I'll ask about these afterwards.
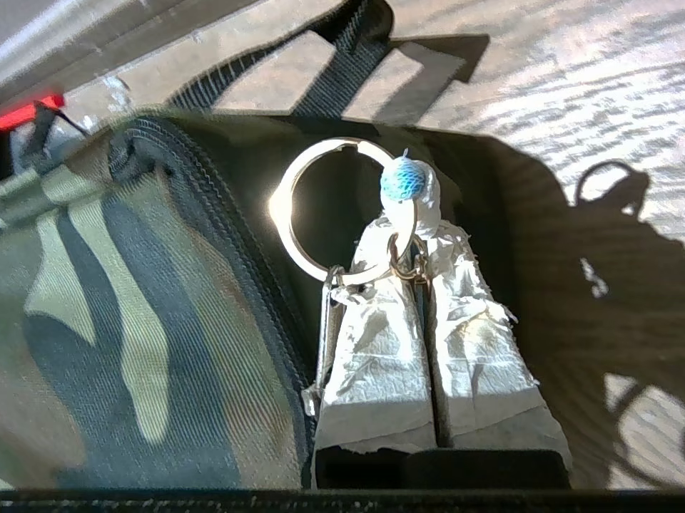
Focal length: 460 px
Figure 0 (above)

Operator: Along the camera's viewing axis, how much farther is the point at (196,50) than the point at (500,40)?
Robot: 0.150 metres.
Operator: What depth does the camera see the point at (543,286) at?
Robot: 0.215 metres.
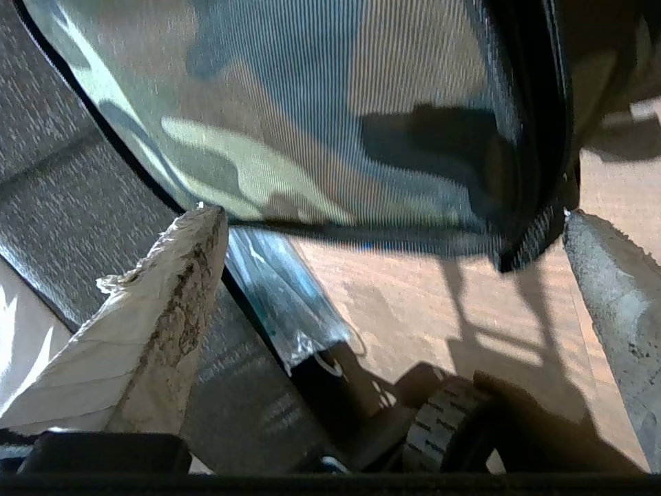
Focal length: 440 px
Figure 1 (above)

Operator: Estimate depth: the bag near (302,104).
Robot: 0.151 metres.
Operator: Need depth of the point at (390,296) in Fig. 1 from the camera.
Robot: 0.544 metres.
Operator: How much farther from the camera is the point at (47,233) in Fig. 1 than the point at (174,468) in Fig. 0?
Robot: 0.475 metres.
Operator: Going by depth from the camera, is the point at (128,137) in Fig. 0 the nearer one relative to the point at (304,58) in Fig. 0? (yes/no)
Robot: Yes.
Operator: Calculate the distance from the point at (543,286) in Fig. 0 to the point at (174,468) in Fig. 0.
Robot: 0.172 metres.
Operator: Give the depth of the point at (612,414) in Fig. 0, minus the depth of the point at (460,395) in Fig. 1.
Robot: -0.291 metres.
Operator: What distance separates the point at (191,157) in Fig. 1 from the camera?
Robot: 0.240 metres.
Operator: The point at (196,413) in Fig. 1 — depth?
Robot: 0.765 metres.
